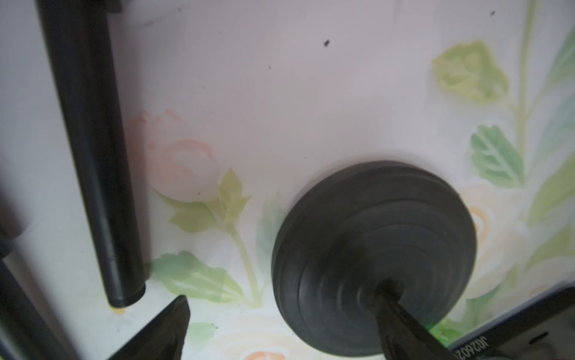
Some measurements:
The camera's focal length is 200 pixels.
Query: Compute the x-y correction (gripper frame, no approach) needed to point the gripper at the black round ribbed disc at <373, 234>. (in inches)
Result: right by 1.7 inches, up by 1.0 inches
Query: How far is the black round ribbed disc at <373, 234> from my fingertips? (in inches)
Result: around 2.1 inches
